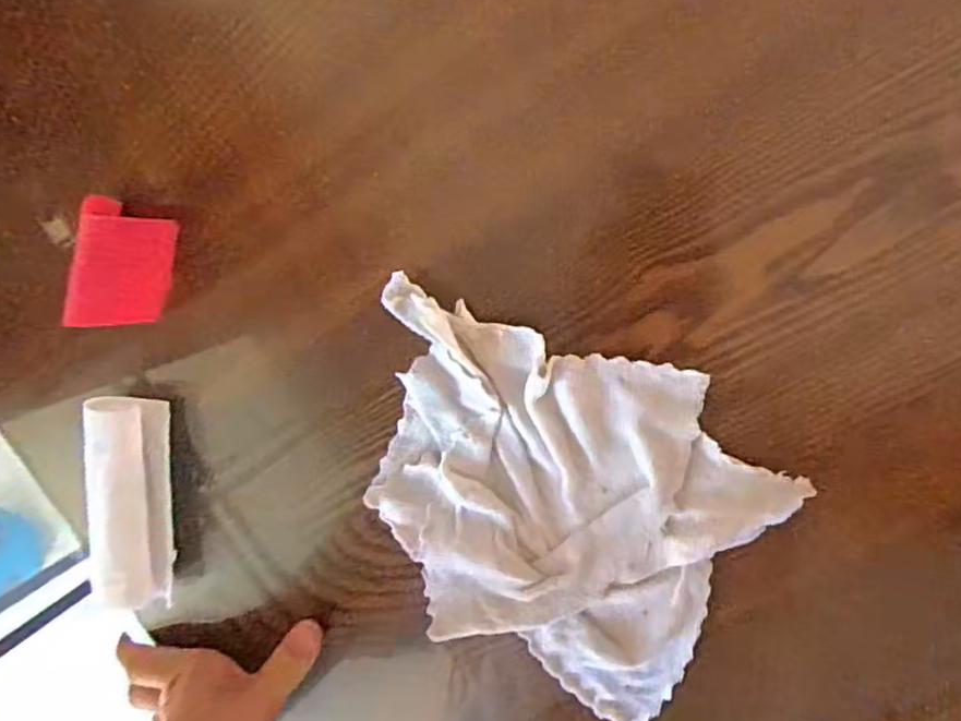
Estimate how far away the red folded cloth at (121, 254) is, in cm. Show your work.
Opposite edges: (108, 197), (108, 328)
Real size ≈ 7.7 cm
Size in pixels = 328 - 197 = 131 px
Focal length ≈ 680 px
Distance = focal length · real size / size in pixels = 680 · 7.7 / 131 = 40.0 cm
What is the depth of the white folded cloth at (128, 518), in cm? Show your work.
Opposite edges: (126, 396), (132, 613)
Real size ≈ 12.6 cm
Size in pixels = √((132 - 126)² + (613 - 396)²) = 217 px
Distance = focal length · real size / size in pixels = 680 · 12.6 / 217 = 39.5 cm
